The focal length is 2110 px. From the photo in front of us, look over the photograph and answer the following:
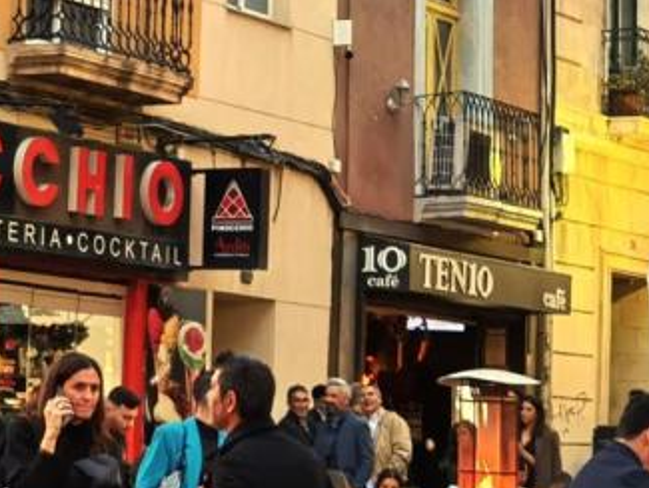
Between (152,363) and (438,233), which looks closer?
(152,363)

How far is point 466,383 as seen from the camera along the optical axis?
1943cm

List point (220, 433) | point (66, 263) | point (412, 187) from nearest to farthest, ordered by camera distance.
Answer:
point (220, 433) < point (66, 263) < point (412, 187)

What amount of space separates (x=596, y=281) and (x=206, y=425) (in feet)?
46.0

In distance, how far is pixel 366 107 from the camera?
68.0 feet

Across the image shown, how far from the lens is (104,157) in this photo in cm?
1748

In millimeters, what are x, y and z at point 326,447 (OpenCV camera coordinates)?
(16, 1604, 16704)

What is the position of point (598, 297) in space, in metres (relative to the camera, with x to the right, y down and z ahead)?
(3.13, 0.60, 24.04)

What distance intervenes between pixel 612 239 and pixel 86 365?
16.5 metres

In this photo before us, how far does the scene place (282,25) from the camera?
1970 centimetres

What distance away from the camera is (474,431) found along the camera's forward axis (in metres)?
16.3

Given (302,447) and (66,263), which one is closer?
(302,447)

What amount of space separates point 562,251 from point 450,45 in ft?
8.68

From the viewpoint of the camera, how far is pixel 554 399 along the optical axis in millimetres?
23170

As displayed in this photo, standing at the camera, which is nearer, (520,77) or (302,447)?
(302,447)

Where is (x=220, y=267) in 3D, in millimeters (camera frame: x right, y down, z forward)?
(-906, 202, 18535)

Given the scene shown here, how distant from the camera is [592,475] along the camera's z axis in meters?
7.86

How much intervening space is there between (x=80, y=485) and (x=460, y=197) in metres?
13.0

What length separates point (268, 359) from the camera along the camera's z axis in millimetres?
19395

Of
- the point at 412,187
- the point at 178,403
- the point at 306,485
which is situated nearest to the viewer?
the point at 306,485

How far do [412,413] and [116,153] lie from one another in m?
6.09

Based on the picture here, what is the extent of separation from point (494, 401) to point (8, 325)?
397cm

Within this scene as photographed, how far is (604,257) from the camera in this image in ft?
79.1
